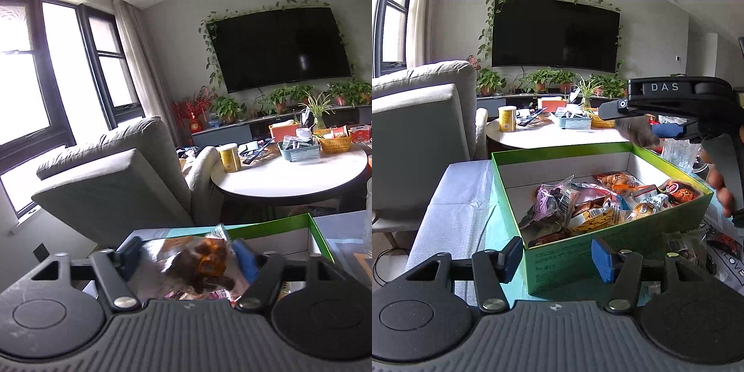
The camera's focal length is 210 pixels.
Question: Not the pixel distance, the real one: how far is the surface at [458, 139] from the green box @ [564, 257]? In cm, please. Round it. Reply in plain English.
Answer: I'd say 49 cm.

Question: From this vantage point, how far off is the surface at [567, 257]? In cm, please. Round it. Reply in plain English.
Answer: It's about 18 cm away.

Question: Report the point-to-point distance between the surface at [567, 257] and the surface at [631, 16]. In cm, please. Round it. Reply in plain English.
Answer: I get 328 cm.

